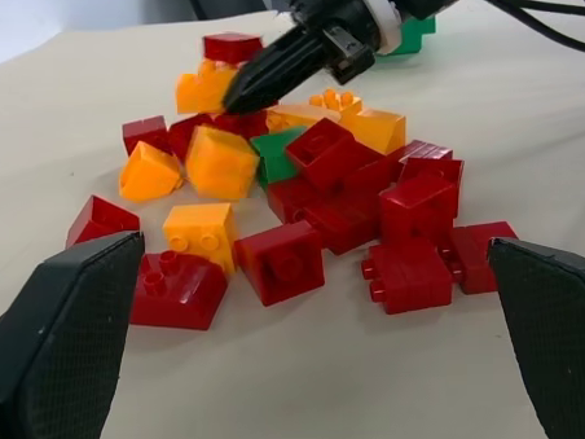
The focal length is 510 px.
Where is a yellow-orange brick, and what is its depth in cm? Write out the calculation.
Position in the image: (221, 163)
Edges: (188, 156), (254, 175)
Size in the image = √((254 − 188)² + (175 − 156)²) = 69 px
Physical size ≈ 4.4 cm
Depth = focal length × physical size ÷ size in the image = 510 × 4.4 ÷ 69 = 32.5 cm
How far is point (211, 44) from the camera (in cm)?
34.5
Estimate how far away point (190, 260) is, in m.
0.236
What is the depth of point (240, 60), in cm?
34.1
